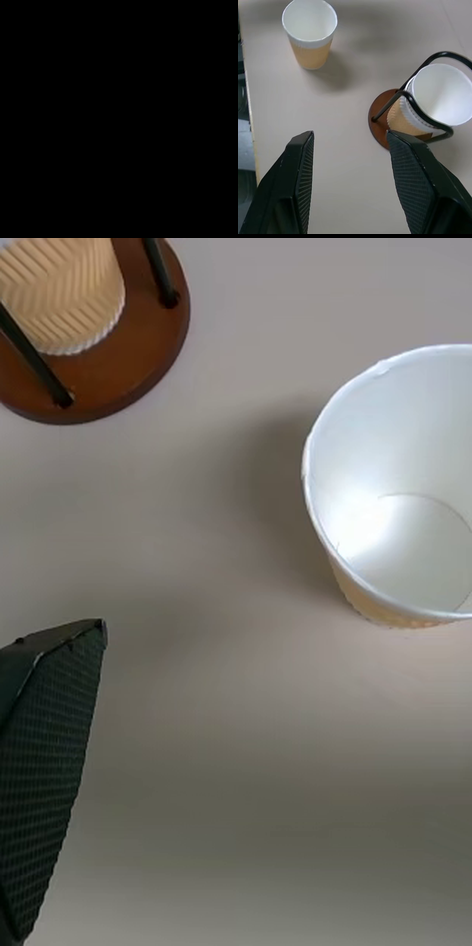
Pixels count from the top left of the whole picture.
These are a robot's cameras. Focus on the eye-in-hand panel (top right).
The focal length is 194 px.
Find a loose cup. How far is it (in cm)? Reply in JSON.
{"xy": [309, 32], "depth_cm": 30.2}
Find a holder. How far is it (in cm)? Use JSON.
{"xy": [379, 120], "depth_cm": 31.2}
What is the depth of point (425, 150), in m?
0.07
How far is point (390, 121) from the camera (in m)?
0.29
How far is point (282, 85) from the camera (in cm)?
32.1
